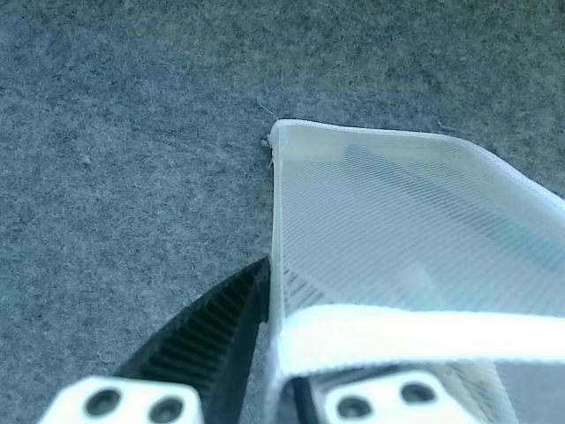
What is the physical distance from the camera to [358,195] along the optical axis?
24.2 cm

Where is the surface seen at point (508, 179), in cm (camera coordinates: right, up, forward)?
(14.8, 2.1, 26.3)

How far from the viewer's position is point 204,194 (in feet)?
0.891

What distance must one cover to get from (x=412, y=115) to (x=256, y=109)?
0.108 m

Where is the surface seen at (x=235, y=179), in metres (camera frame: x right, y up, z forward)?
(-0.033, 0.022, 0.272)

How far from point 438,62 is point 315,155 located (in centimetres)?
10.7

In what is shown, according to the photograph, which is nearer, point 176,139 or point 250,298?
point 250,298

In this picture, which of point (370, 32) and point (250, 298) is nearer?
point (250, 298)

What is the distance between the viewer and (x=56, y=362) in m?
0.264

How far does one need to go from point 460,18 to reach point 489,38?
24 millimetres

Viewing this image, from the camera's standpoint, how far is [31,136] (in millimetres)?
274

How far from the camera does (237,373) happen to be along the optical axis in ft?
0.319

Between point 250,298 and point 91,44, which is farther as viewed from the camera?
point 91,44

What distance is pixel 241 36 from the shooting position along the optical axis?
10.97 inches

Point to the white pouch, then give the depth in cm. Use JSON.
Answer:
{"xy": [397, 221], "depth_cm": 22.9}

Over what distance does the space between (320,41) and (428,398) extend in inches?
10.07

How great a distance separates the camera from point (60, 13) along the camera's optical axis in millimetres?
280

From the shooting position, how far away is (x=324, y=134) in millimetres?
272
